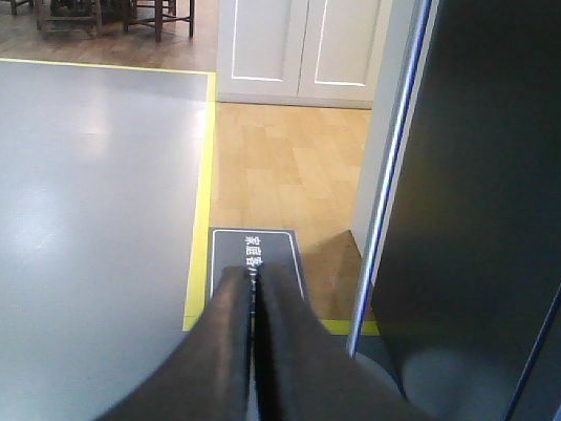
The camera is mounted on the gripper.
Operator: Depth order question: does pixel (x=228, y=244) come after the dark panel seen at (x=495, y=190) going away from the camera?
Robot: Yes
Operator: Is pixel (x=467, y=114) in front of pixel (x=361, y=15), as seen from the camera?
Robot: Yes
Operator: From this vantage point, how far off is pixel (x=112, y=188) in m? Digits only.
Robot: 1.89
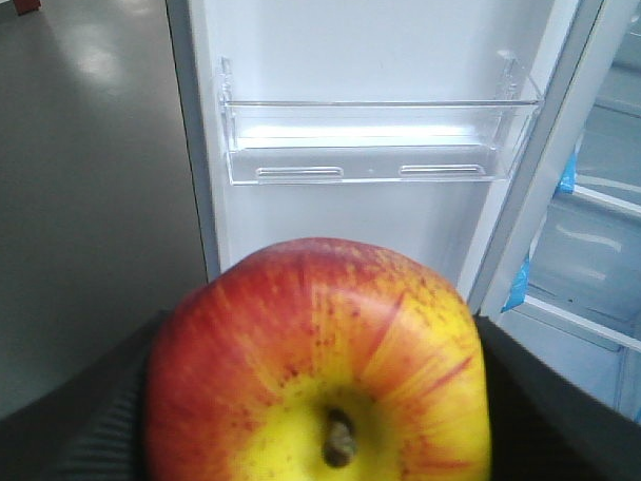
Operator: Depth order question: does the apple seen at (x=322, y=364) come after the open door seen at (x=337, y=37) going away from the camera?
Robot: No
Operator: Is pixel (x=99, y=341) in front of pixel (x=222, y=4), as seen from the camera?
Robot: No
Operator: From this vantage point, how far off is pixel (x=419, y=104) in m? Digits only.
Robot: 0.45
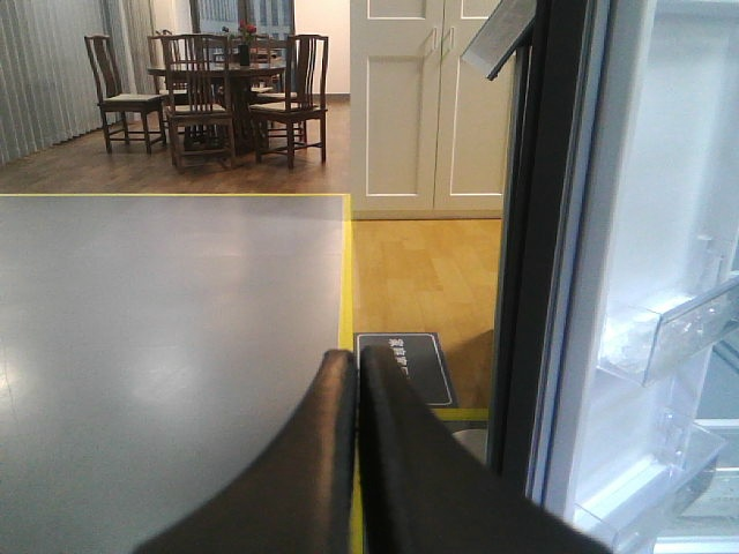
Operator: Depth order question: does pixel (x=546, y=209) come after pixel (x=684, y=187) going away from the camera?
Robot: No
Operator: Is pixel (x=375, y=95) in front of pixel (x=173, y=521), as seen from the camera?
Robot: No
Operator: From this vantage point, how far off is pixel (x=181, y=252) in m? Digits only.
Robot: 2.70
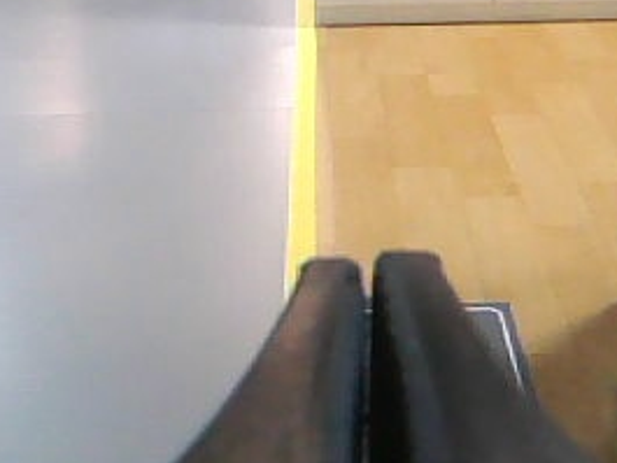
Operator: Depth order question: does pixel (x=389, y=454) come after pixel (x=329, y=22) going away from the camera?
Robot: No
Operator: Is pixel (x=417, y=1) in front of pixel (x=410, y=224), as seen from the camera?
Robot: No
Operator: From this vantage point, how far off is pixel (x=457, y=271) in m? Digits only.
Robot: 1.96
